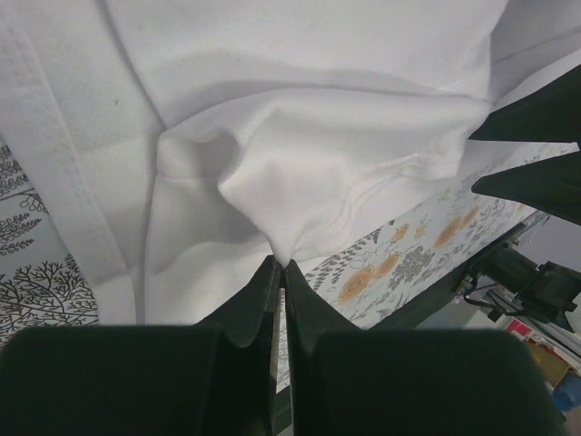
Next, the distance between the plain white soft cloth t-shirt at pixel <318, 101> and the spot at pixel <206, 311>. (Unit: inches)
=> About 4.4 in.
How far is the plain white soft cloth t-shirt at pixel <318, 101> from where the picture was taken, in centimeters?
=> About 13.1 cm.
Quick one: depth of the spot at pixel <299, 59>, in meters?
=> About 0.129 m.
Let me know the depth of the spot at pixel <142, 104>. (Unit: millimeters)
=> About 106 mm.
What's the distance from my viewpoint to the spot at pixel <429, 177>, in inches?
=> About 8.1 in.
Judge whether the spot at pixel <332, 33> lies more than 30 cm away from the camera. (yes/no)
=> No.
